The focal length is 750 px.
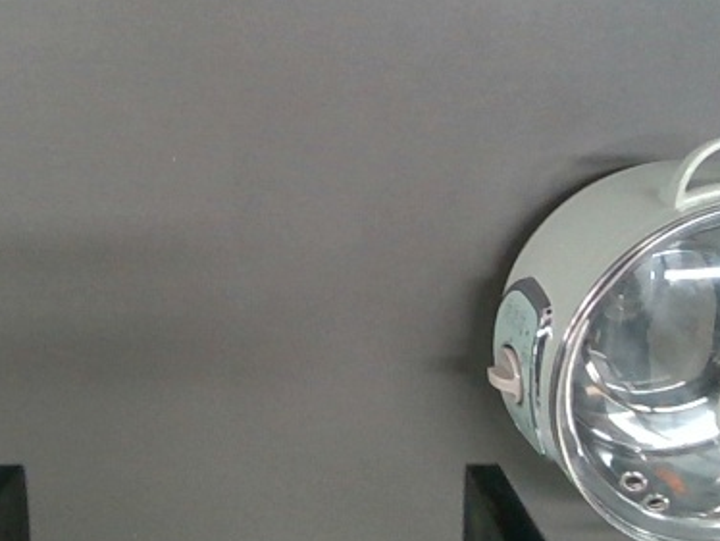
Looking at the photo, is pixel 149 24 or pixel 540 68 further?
pixel 540 68

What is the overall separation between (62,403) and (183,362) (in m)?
0.11

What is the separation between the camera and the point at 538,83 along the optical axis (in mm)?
549

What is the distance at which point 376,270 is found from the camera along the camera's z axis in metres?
0.58

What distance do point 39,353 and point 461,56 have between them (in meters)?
0.40

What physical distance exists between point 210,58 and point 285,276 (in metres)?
0.17

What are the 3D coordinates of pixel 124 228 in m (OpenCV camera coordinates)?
(-0.179, -0.032, 0.550)

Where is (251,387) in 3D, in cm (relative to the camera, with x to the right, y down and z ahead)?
(-8.8, 9.4, 60.1)

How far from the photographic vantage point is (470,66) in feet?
1.77

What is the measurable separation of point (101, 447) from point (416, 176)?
1.110 feet

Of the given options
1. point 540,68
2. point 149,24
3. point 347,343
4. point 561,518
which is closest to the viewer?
point 149,24

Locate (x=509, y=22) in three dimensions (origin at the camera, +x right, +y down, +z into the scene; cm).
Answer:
(10.5, -17.7, 53.3)

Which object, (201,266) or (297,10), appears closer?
(297,10)

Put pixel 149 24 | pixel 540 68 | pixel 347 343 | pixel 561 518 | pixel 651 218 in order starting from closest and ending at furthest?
pixel 651 218 < pixel 149 24 < pixel 540 68 < pixel 347 343 < pixel 561 518

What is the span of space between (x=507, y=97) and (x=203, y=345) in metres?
0.30

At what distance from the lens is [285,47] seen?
522 mm

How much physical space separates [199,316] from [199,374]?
5.0 centimetres

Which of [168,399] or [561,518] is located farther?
[561,518]

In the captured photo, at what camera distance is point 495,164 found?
564 millimetres

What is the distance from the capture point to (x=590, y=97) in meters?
0.56

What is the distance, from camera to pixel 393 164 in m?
0.56

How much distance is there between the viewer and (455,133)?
55.4 cm

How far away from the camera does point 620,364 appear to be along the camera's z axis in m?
0.58
